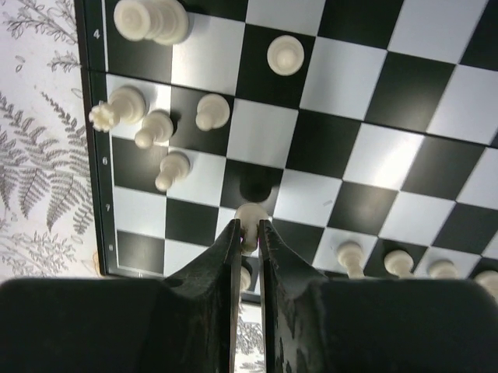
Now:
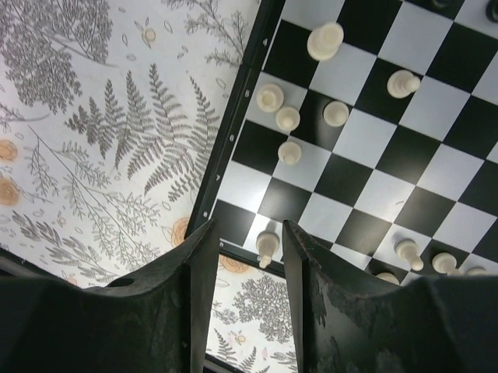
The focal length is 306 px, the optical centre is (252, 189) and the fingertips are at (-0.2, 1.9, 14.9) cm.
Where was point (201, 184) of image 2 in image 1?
[95, 216]
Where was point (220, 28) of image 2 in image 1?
[50, 22]
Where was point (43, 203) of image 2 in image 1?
out of view
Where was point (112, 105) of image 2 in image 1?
out of view
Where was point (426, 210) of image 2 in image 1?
[363, 207]
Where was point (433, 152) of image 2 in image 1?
[354, 136]
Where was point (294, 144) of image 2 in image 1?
[177, 156]
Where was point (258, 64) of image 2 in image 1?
[99, 65]
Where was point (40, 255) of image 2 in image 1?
out of view
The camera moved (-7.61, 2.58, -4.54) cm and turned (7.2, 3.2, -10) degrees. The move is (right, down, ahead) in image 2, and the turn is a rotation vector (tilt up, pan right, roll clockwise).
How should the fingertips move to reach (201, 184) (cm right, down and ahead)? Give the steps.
Same point in image 1: (95, 216)
Lens distortion: small
With the camera's turn undone = (95, 216) rotated by (-7.2, -3.2, 10) degrees = (65, 226)
Disparity in x = 65 − 201 = -136 px
Pixels from centre = 65 − 252 = -187 px
Depth = (focal length × move right − pixels from centre × move ahead) ÷ disparity = (306 × (-7.61) − (-187) × (-4.54)) ÷ (-136) = (-2328.66 − 848.98) ÷ (-136) = -3177.64 ÷ (-136) = 23.4 cm
Right of the camera = (x − centre x) × depth ÷ focal length = (201 − 252) × 23.4 ÷ 306 = -3.9 cm
Down from the camera = (y − centre y) × depth ÷ focal length = (184 − 189) × 23.4 ÷ 306 = -0.4 cm
Offset = (right, down, depth) − fingertips = (-3.9, -0.4, 23.4) − (-0.2, 1.9, 14.9) = (-3.7, -2.3, 8.5) cm
Between the fingers? no
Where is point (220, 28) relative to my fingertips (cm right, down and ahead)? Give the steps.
Same point in image 1: (50, 22)
Lens distortion: small
With the camera's turn undone = (50, 22) rotated by (-7.2, -3.2, 10) degrees = (67, 32)
Disparity in x = 67 − 220 = -153 px
Pixels from centre = 67 − 252 = -185 px
Depth = (focal length × move right − pixels from centre × move ahead) ÷ disparity = (306 × (-7.61) − (-185) × (-4.54)) ÷ (-153) = (-2328.66 − 839.9) ÷ (-153) = -3168.56 ÷ (-153) = 20.7 cm
Right of the camera ≈ -2.2 cm
Down from the camera ≈ -11.1 cm
Offset = (right, down, depth) − fingertips = (-2.2, -11.1, 20.7) − (-0.2, 1.9, 14.9) = (-2.0, -13.0, 5.8) cm
Between the fingers? no
